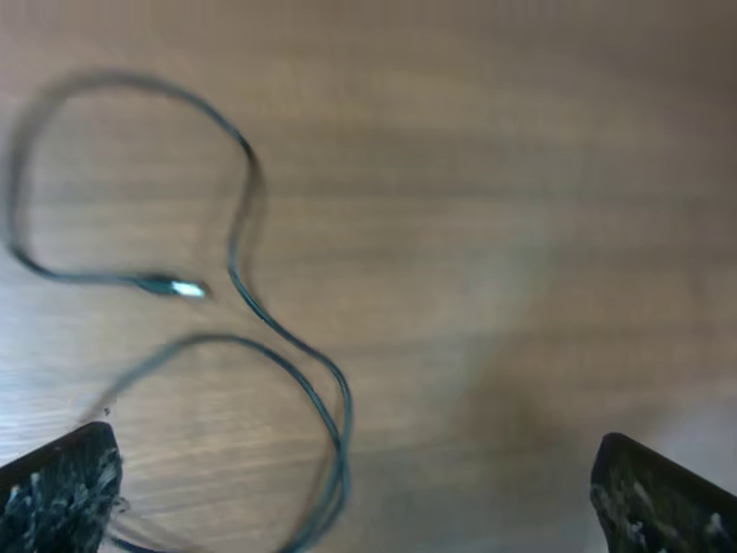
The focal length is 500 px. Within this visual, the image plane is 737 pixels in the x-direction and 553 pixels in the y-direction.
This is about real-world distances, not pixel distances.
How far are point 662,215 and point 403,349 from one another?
25.3cm

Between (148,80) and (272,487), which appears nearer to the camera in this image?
(272,487)

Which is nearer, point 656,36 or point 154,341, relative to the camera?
point 154,341

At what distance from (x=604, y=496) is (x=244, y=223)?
0.790 feet

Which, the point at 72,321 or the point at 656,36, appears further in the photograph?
the point at 656,36

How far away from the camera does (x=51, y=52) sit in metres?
0.278

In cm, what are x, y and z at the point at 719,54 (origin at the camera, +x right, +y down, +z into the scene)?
(33.4, -21.2, 47.4)

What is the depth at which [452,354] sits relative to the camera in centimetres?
31.2

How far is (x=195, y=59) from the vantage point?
30.5 cm

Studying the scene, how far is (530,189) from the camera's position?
36.3 centimetres

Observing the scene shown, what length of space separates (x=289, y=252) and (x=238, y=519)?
147 millimetres

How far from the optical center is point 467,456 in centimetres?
30.0

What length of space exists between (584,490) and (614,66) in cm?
34.0

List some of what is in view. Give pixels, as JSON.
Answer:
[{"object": "thin black cable", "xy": [251, 183]}]

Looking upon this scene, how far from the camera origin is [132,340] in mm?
257

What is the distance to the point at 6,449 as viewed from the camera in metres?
0.229

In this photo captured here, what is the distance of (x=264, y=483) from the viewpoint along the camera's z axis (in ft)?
0.857

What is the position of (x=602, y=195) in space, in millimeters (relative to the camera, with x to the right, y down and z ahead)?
(180, -62, 384)
